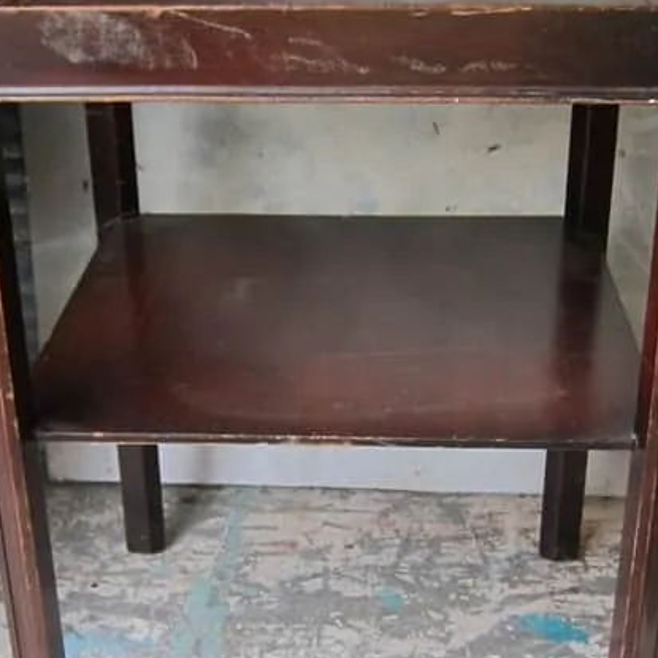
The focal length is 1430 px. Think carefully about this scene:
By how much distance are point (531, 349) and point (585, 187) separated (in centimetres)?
27

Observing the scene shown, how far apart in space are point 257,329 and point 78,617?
43 centimetres

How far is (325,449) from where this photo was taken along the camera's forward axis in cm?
163

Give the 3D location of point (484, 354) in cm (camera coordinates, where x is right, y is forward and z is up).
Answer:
(12, 113, -2)

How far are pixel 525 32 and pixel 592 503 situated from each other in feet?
2.88

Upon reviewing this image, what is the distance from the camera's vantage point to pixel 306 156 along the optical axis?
152 centimetres

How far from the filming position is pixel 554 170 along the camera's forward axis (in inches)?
59.5

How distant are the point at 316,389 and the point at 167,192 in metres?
0.53

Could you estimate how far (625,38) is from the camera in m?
0.85

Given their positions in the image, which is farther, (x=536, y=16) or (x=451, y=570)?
(x=451, y=570)

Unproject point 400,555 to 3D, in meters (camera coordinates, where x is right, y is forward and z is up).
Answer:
(0.08, 1.52, -0.24)

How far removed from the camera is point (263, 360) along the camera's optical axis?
3.68 ft

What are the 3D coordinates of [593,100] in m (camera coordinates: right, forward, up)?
(0.16, 0.85, 0.14)

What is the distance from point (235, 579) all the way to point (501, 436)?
55 centimetres

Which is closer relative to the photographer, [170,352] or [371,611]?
[170,352]

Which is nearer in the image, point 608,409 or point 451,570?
point 608,409

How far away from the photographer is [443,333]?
117cm

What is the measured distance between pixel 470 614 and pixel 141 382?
19.7 inches

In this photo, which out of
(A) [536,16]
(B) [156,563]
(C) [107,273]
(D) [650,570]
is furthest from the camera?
(B) [156,563]

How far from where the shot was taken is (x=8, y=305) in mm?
951

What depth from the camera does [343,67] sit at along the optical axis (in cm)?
86

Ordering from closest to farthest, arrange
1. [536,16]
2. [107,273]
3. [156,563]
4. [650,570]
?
[536,16] < [650,570] < [107,273] < [156,563]

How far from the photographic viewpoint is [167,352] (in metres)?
1.13
